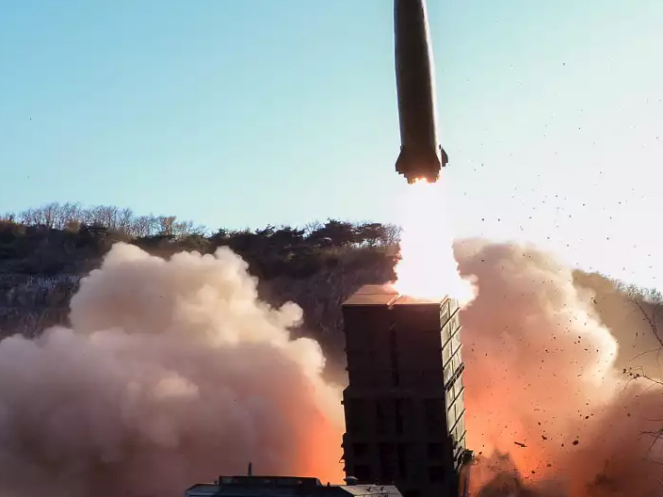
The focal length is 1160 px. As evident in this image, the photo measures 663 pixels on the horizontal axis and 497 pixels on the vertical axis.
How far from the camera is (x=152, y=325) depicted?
19.7 metres

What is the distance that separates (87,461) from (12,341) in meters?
2.45

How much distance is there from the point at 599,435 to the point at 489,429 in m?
2.11

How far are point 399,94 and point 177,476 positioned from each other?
6.56 meters

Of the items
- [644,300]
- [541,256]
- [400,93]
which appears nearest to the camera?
[400,93]

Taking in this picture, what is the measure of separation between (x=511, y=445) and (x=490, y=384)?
1317 mm

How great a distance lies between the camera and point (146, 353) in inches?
706

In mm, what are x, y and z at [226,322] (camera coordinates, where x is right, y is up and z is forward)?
(-1790, -1263, 19806)

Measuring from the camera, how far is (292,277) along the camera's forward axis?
6243 centimetres

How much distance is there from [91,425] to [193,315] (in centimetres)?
367

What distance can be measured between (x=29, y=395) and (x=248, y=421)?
3164 mm

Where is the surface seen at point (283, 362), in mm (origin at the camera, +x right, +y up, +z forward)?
(-766, -1845, 18673)

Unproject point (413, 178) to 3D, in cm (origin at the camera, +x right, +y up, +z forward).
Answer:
(124, 105, 1752)

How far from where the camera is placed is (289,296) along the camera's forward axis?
58517 millimetres

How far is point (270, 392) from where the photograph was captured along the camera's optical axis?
18.1 m

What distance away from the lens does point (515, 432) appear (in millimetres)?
18884

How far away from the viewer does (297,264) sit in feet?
209

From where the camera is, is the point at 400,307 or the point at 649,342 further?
the point at 649,342

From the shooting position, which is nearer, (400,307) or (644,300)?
(400,307)

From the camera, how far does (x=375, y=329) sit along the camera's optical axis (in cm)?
1489

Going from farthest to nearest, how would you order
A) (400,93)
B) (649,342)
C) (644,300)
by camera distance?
(644,300), (649,342), (400,93)

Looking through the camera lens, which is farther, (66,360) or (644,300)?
(644,300)

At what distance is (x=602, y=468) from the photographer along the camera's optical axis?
1711 cm
